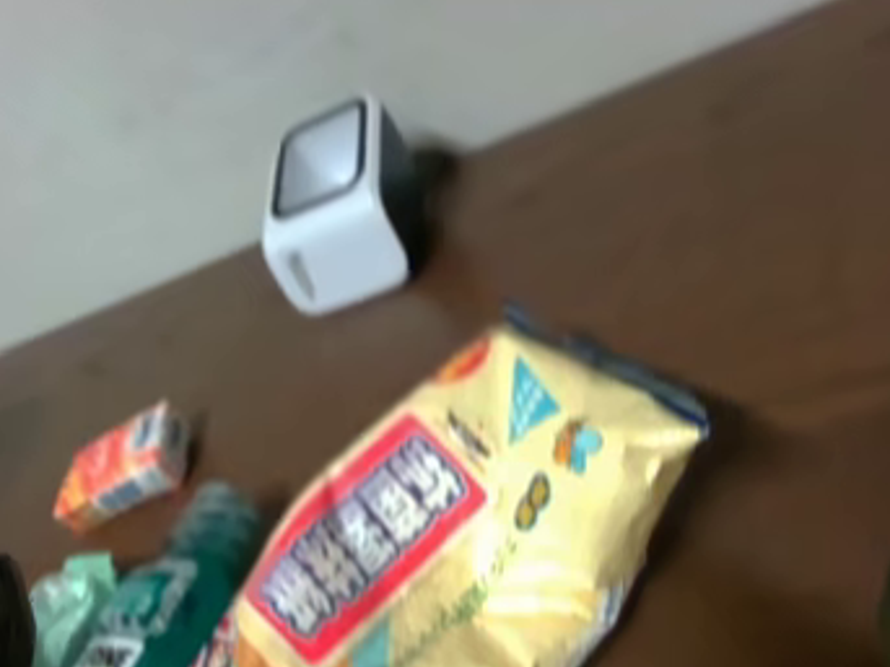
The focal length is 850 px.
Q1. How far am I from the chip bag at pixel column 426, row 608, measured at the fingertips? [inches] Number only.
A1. 7.2

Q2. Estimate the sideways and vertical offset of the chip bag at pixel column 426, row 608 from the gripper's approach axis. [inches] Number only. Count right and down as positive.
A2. (-0.2, 4.9)

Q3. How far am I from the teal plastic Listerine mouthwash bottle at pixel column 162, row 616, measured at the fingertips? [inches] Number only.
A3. 10.2

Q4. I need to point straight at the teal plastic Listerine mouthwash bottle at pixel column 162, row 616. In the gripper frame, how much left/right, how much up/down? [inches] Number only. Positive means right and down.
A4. (-4.2, 6.5)

